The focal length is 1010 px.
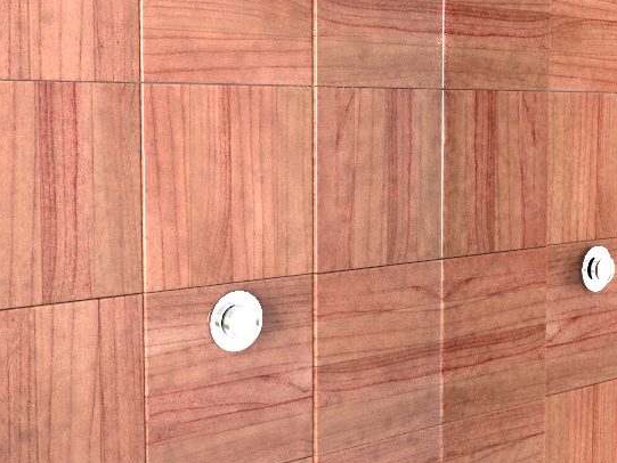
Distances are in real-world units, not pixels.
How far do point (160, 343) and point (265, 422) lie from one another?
0.82 feet

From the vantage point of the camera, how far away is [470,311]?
1.85 m

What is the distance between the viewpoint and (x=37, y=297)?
145 cm

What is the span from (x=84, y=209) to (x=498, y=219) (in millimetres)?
721

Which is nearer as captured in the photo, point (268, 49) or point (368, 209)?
point (268, 49)

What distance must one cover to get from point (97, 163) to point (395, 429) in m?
0.76

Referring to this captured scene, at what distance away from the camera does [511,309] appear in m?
1.77

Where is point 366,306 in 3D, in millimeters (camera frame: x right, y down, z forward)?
(103, 132, 1798)

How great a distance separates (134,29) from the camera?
59.1 inches

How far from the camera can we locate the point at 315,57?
5.53ft

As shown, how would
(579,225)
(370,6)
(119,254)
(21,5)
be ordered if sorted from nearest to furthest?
1. (21,5)
2. (119,254)
3. (579,225)
4. (370,6)

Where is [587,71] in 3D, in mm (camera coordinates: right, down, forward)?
(446, -256, 1591)

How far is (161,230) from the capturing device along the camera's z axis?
5.10 feet

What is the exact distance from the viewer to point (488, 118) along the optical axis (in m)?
1.77

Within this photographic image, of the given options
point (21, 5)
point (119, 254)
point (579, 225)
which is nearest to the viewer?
point (21, 5)

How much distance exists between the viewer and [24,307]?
4.76ft

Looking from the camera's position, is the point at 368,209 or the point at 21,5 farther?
the point at 368,209

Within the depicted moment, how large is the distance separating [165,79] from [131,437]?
0.55 meters

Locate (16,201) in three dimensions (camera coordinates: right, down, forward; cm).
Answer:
(-41, -4, 142)

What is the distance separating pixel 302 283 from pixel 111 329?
349 millimetres

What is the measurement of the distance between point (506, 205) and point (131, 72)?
0.69 metres

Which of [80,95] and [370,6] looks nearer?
[80,95]

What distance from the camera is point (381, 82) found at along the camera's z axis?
5.81 feet
